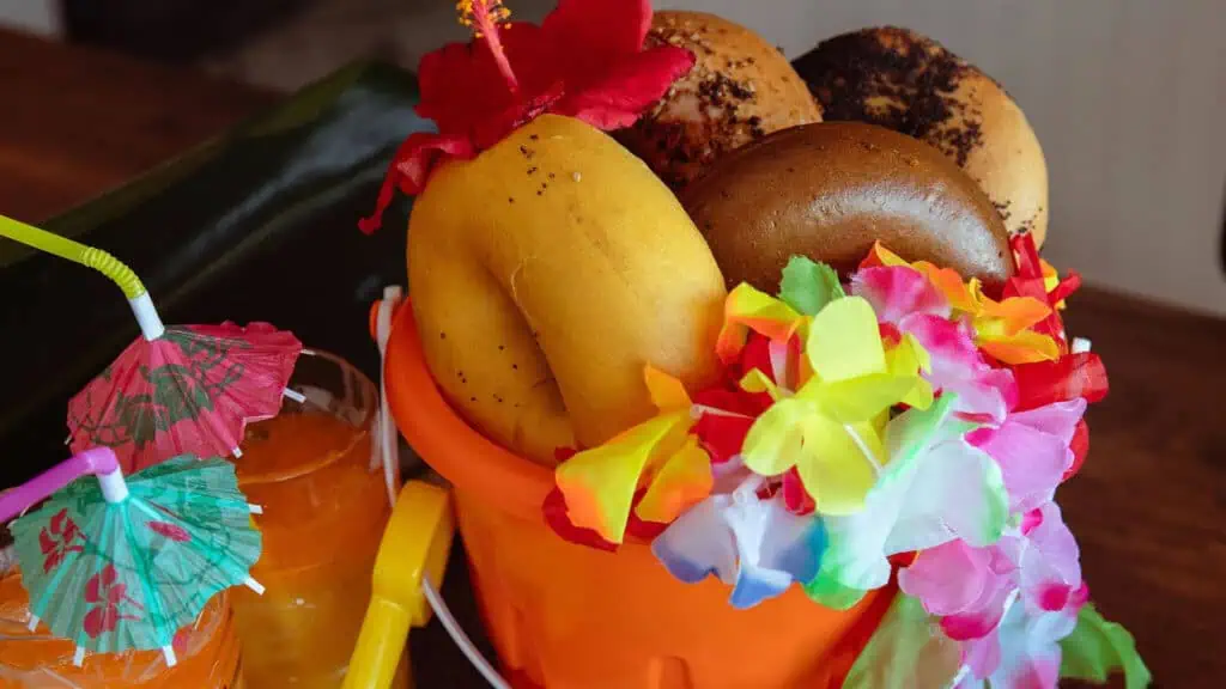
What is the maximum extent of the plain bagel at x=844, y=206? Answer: 4.1 inches
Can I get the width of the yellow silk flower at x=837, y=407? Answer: 2.1 inches
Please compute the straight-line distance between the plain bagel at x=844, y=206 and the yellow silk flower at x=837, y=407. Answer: 3.7 inches
